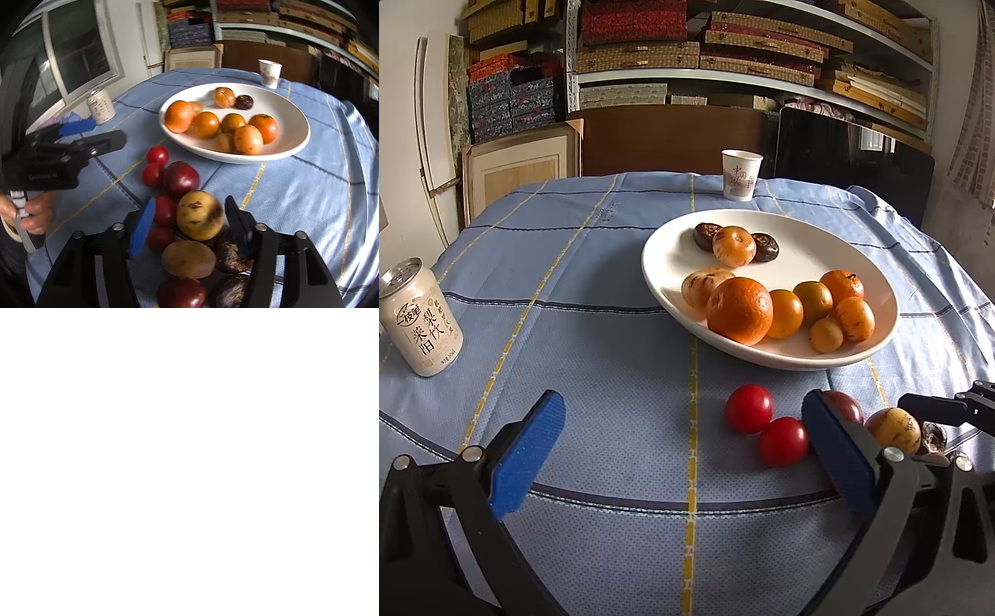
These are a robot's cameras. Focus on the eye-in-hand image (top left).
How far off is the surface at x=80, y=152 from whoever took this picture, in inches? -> That's 3.4 in.
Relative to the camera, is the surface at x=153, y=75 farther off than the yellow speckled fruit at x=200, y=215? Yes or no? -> Yes
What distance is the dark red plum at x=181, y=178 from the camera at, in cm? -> It's roughly 14.1 cm from the lens.
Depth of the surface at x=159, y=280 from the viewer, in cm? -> 9.9 cm or so.
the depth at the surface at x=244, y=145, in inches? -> About 6.0 in.
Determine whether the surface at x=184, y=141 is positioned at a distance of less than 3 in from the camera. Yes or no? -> No
